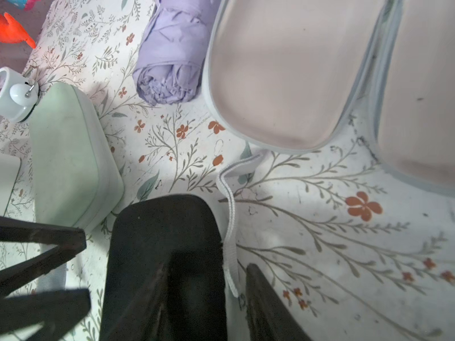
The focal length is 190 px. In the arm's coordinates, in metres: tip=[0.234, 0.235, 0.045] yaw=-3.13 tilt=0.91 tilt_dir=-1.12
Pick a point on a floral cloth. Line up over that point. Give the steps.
Floral cloth: at (365, 250)
Spot straight below the gripper: (208, 275)
Error right in the image: about 0.070 m
Error up in the image: about 0.011 m
Image right, in the arm's axes = (cos(yaw), sin(yaw)) = (cos(-3.13), sin(-3.13)) = (-1.000, -0.012)
Image up, in the arm's axes = (-sin(yaw), cos(yaw)) = (0.012, -1.000)
Move = error right * image right + error up * image up = 0.070 * (-1.000, -0.012) + 0.011 * (0.012, -1.000) = (-0.070, -0.012) m
Target = tip + move = (0.234, 0.235) + (-0.070, -0.012) = (0.164, 0.223) m
Distance to move = sqrt((-0.070)^2 + (-0.012)^2) = 0.071 m
Lined up to begin with (within 0.02 m)? 0.071 >= 0.02, so no
